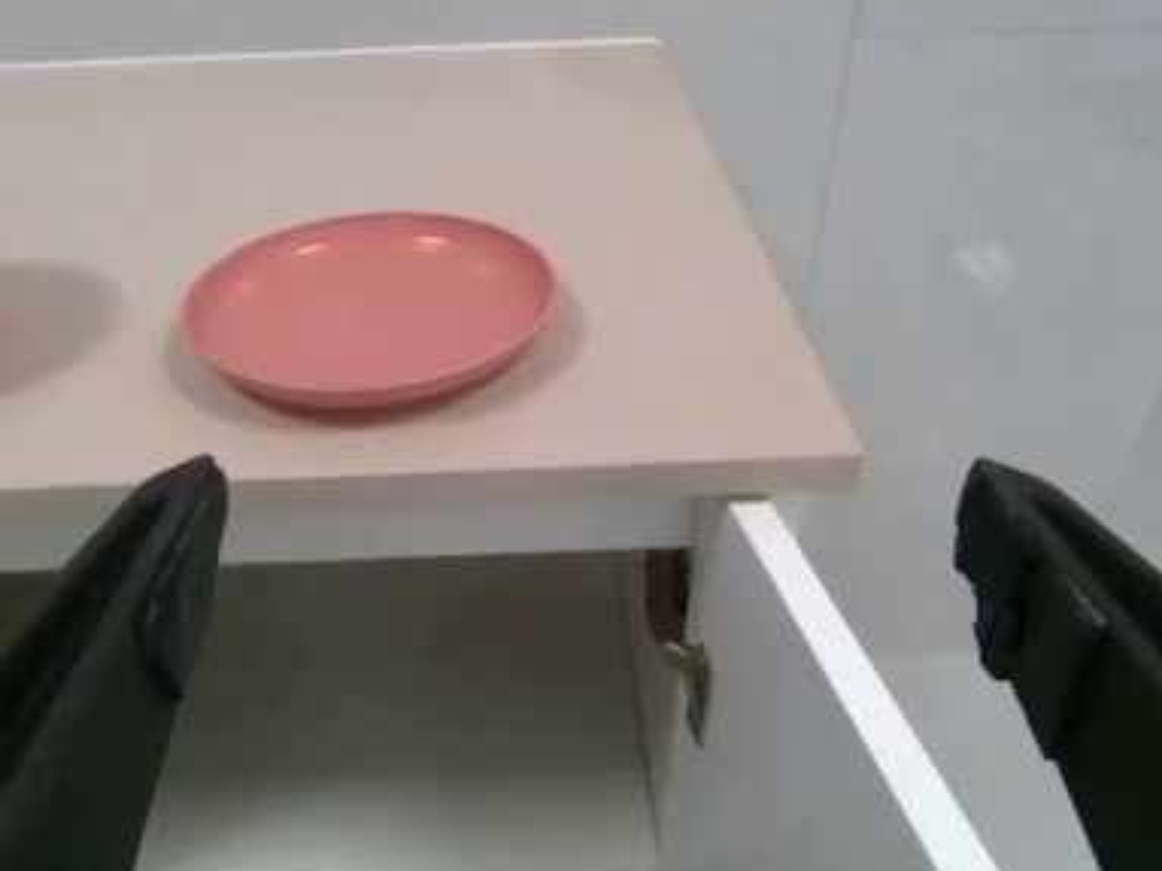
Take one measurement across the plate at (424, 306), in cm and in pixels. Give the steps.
Actual span ~ 16.7 cm
Endpoints: (183, 323), (555, 297)
Span in the image = sqrt((555 - 183)**2 + (323 - 297)**2) = 373 px
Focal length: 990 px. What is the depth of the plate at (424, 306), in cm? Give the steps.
Distance = focal length * actual span / span in the image = 990 * 16.7 / 373 = 44.3 cm
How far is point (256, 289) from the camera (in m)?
0.479
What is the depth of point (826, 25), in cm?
82.2
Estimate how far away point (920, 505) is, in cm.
118.1
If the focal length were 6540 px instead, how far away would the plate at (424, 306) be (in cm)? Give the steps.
Distance = focal length * actual span / span in the image = 6540 * 16.7 / 373 = 292.8 cm
